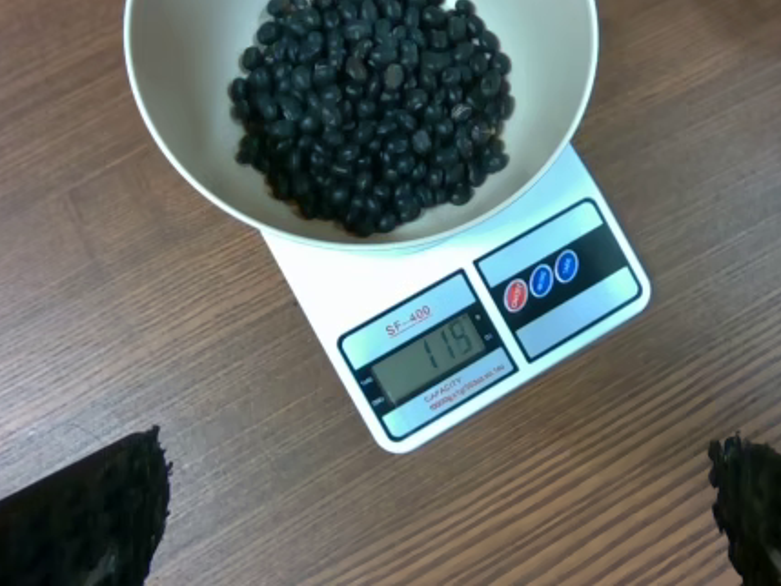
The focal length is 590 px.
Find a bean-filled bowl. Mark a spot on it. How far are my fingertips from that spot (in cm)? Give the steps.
Where the fingertips would meet: pixel (449, 468), depth ≈ 9.5 cm
Bean-filled bowl: pixel (363, 64), depth ≈ 25.5 cm
Forward = object depth - fingertip depth = 25.5 - 9.5 = 16.0 cm
Right of the fingertips ≈ -3.9 cm
Down from the fingertips ≈ -11.8 cm
Total distance = √(forward² + right² + down²) = √(16.0² + (-3.9)² + (-11.8)²) = 20.3 cm
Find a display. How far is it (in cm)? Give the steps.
Position in the image: (426, 359)
Opposite edges: (381, 387), (476, 330)
Size in the image = √((476 - 381)² + (387 - 330)²) = 111 px
True size ≈ 5.1 cm
Depth = focal length · true size / size in the image = 590 · 5.1 / 111 = 27.1 cm
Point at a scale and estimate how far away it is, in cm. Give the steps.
Position in the image: (446, 321)
Opposite edges: (326, 348), (601, 195)
Size in the image = √((601 - 326)² + (348 - 195)²) = 315 px
True size ≈ 15.2 cm
Depth = focal length · true size / size in the image = 590 · 15.2 / 315 = 28.5 cm
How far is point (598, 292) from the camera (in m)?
0.289
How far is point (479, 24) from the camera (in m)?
0.278
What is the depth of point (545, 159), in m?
0.214
